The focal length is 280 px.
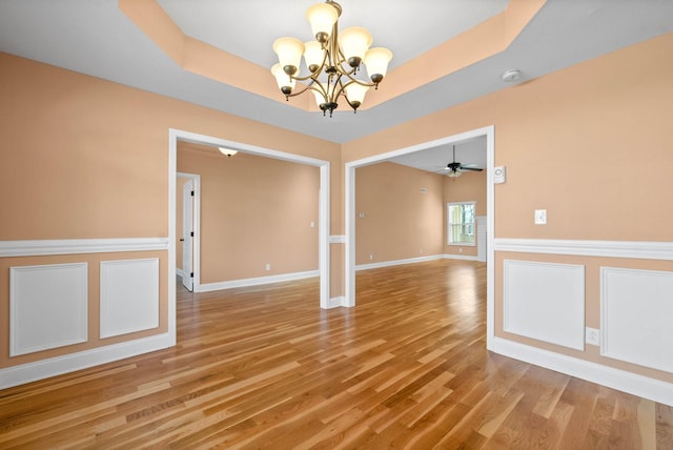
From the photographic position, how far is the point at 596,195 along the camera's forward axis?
222cm

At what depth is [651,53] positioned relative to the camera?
6.56ft

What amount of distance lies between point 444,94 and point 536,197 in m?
1.32

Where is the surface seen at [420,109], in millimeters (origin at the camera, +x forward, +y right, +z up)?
(3197, 958, 1319)

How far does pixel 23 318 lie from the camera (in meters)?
2.25

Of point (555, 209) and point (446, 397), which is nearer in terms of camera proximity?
point (446, 397)

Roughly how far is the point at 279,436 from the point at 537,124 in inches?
125

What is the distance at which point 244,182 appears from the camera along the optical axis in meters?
5.70

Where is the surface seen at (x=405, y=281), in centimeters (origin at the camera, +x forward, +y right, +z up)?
(614, 152, -124)

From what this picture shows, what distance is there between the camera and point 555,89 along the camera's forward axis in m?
2.42

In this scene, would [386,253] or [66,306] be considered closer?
[66,306]

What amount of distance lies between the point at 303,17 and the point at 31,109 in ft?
7.68

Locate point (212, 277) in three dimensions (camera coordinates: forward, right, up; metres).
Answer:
(5.29, -2.34, -0.99)

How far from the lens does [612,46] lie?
2080 mm

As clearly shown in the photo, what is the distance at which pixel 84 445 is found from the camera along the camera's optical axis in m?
1.56

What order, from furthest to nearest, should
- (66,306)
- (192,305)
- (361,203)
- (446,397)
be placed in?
(361,203)
(192,305)
(66,306)
(446,397)

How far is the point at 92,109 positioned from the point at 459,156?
7.73 m

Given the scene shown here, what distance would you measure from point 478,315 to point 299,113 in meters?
3.53

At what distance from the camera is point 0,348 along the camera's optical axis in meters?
2.16

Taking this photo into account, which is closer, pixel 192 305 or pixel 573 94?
pixel 573 94

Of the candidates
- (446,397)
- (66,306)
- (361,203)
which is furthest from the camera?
(361,203)

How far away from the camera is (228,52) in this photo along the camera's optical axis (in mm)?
2670

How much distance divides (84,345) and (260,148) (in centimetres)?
265
